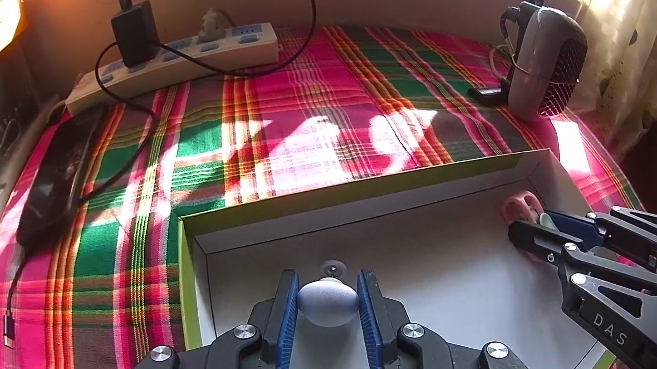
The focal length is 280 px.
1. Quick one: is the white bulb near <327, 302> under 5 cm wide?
yep
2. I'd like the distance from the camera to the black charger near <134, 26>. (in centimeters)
18.9 cm from the camera.
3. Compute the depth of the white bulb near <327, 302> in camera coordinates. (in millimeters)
Roughly 104 mm.
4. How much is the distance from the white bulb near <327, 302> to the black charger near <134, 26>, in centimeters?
Just about 30.7 cm.
